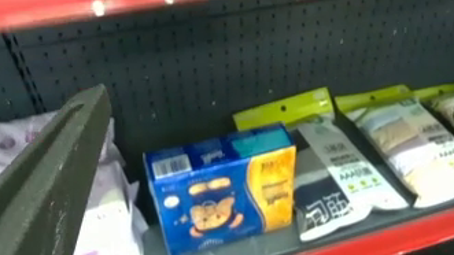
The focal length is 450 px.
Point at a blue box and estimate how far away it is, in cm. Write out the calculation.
Pixel: (222, 177)
Edges: (155, 206), (294, 174)
Size in the image = sqrt((294 - 155)^2 + (206 - 174)^2) = 143 px
Real size ≈ 15.9 cm
Depth = focal length * real size / size in the image = 450 * 15.9 / 143 = 50.0 cm
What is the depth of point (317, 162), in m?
0.61
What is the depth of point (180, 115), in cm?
71.3
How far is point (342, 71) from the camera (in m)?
0.75
